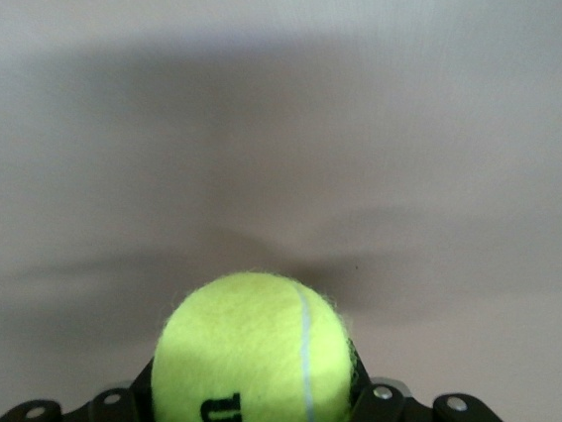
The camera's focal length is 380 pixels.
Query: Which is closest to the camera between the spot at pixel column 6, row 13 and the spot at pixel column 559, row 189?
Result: spot at pixel column 6, row 13
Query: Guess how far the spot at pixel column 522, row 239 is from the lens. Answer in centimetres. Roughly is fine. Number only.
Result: 19
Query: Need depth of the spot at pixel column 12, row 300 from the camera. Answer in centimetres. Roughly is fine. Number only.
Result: 21
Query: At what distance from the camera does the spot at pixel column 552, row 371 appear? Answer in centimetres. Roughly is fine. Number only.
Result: 22
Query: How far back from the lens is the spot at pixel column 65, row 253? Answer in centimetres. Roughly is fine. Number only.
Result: 19
